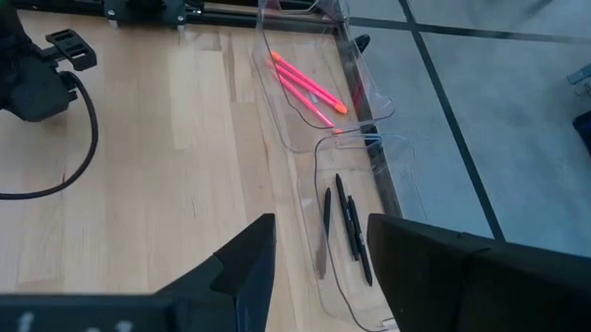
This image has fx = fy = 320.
### Straight-line distance, gripper fingertips to the black pen near (x=352, y=203)?
(A) 442 mm
(B) 879 mm
A

